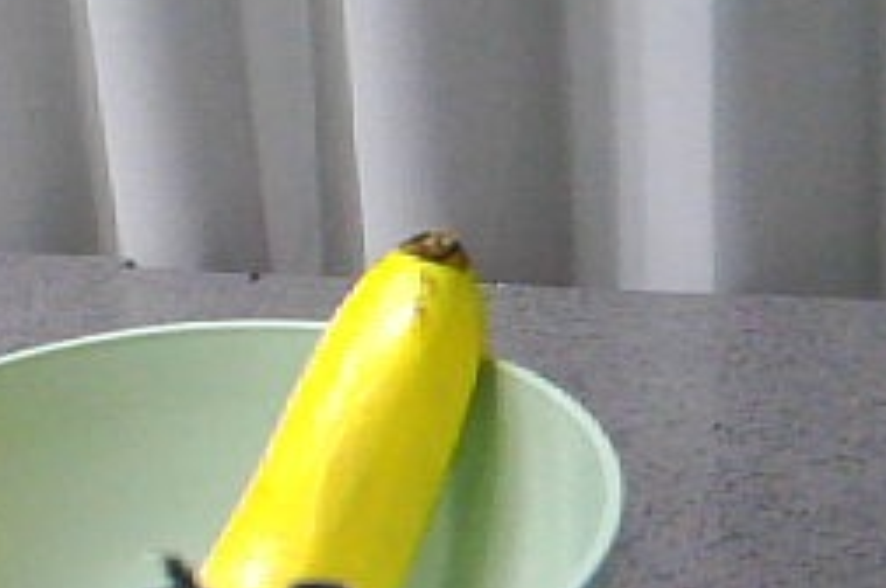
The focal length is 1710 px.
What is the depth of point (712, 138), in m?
0.701
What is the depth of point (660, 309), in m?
0.701
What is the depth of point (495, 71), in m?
0.740
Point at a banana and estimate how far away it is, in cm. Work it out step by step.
Position in the image: (348, 481)
Edge pixels: (267, 447), (426, 528)
Size in pixels = √((426 - 267)² + (528 - 447)²) = 178 px
True size ≈ 4.2 cm
Depth = focal length × true size / size in pixels = 1710 × 4.2 / 178 = 40.3 cm
